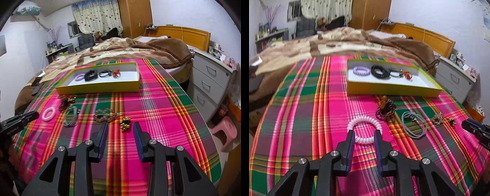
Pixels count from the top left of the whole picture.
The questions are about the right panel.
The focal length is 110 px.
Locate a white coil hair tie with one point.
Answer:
(365, 129)

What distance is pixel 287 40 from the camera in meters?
1.015

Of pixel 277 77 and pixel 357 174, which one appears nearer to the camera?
pixel 357 174

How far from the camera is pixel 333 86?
0.247 meters

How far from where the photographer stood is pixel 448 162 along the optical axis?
128 millimetres

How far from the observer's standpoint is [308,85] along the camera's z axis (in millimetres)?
232

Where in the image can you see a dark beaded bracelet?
[386,108]

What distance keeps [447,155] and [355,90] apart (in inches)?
9.21

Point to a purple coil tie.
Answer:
(361, 69)

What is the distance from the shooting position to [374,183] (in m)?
0.102

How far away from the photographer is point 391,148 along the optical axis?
3.31 inches

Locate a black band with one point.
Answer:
(380,71)

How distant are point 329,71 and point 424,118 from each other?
0.293 meters

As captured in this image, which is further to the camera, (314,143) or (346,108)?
(346,108)

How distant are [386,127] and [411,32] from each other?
171.4 centimetres

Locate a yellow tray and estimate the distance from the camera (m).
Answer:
(392,88), 0.239 m

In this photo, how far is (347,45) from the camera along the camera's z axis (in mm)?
796

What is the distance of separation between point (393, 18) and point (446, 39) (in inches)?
47.47

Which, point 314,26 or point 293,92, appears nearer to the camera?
point 293,92

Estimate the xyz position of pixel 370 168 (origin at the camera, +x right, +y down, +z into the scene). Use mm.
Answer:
(2, 92, 118)

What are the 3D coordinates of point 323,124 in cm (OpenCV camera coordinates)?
(-7.4, 4.3, 15.8)

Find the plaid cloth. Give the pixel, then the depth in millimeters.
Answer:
(306, 122), 153 millimeters

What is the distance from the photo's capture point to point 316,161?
6.5cm
